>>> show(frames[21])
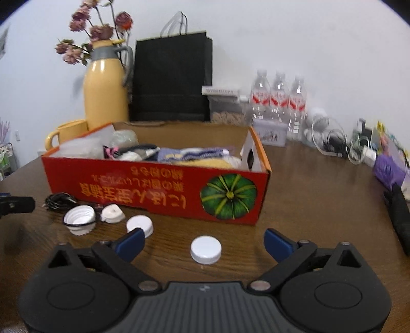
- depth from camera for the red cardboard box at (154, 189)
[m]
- 0.205 metres
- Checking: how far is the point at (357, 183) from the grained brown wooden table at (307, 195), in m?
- 0.185 metres
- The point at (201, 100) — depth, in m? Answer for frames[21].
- 0.516 metres
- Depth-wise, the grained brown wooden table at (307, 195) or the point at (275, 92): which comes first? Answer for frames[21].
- The grained brown wooden table at (307, 195)
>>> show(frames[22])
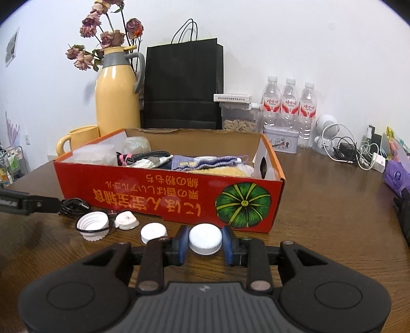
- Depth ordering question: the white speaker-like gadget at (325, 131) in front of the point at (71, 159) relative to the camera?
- No
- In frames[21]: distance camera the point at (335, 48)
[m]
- 0.417 metres
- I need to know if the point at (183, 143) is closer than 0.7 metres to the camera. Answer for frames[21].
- Yes
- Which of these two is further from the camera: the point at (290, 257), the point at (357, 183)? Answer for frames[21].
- The point at (357, 183)
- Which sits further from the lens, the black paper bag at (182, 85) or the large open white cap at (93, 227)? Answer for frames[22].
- The black paper bag
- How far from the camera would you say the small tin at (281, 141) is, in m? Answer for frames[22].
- 0.498 metres
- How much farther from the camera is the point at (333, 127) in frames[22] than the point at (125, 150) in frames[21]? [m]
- 0.190 metres
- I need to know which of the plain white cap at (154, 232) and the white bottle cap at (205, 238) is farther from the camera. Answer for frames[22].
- The plain white cap
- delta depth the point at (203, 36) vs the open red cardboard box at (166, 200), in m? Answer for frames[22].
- 0.311 metres
